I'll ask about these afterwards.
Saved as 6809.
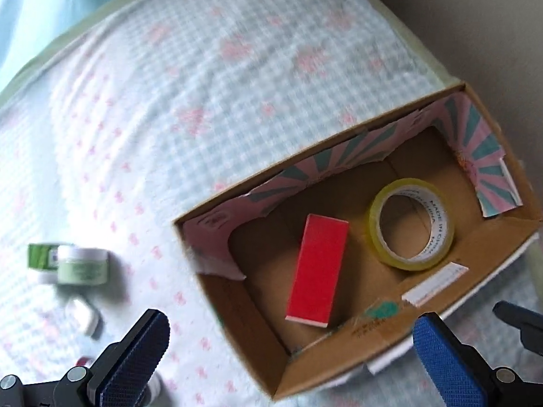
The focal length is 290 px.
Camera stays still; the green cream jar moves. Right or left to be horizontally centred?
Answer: right
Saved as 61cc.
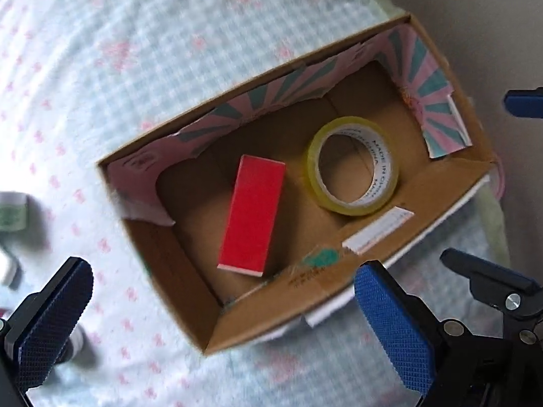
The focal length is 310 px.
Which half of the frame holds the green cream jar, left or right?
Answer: left
